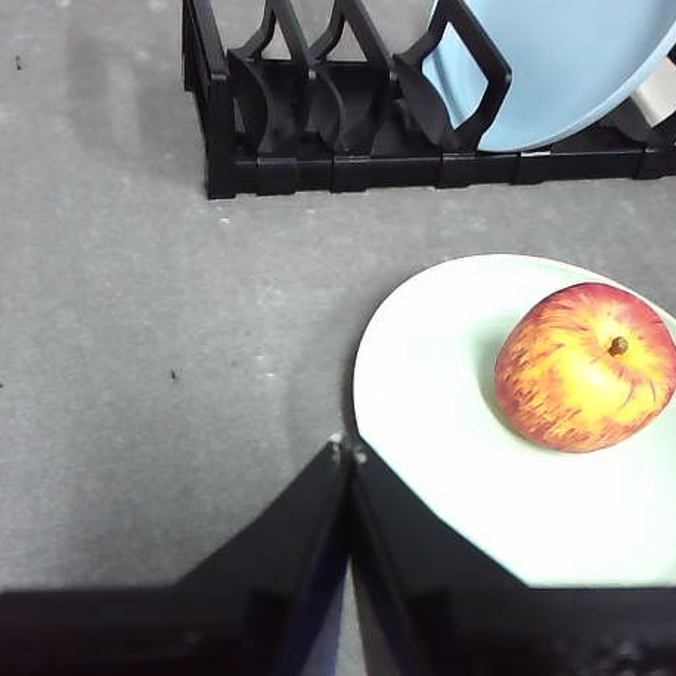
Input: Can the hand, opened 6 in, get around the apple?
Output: Yes.
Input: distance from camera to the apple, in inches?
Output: 11.1 in.
